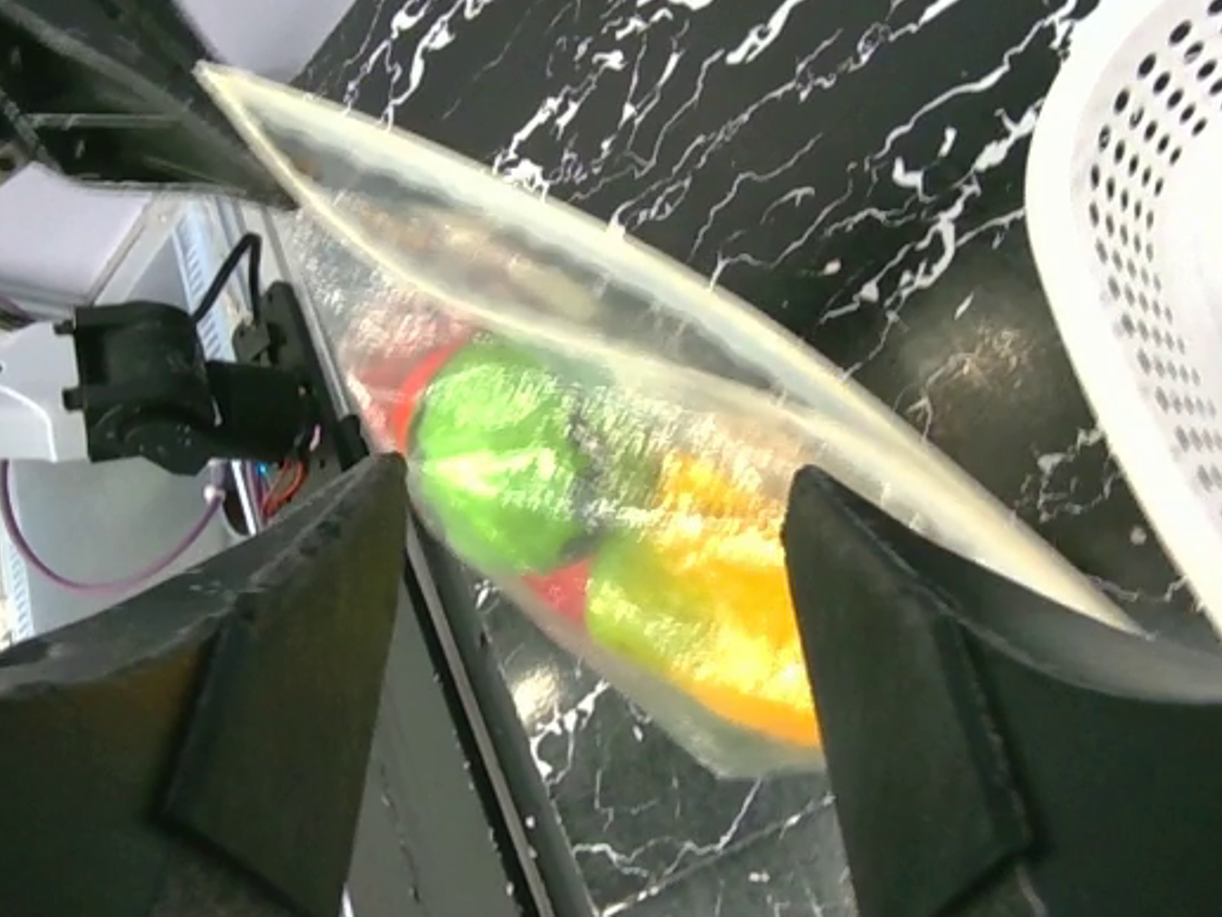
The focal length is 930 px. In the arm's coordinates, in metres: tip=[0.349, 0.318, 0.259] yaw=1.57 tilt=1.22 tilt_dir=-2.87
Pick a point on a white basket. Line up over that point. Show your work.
White basket: pixel (1190, 136)
Where the gripper would land: (999, 541)
Offset right in the picture ≈ 0.083 m
Offset up in the picture ≈ 0.126 m
Picture right, in the arm's axes = (cos(yaw), sin(yaw)) = (cos(1.57), sin(1.57)) = (0.001, 1.000)
Picture up, in the arm's axes = (-sin(yaw), cos(yaw)) = (-1.000, 0.001)
Move = offset right · picture right + offset up · picture up = 0.083 · (0.001, 1.000) + 0.126 · (-1.000, 0.001) = (-0.126, 0.083) m
Target = tip + move = (0.349, 0.318) + (-0.126, 0.083) = (0.223, 0.401) m
Distance to move = √((-0.126)² + 0.083²) = 0.151 m
Lined up to begin with (within 0.02 m)? 0.151 ≥ 0.02, so no
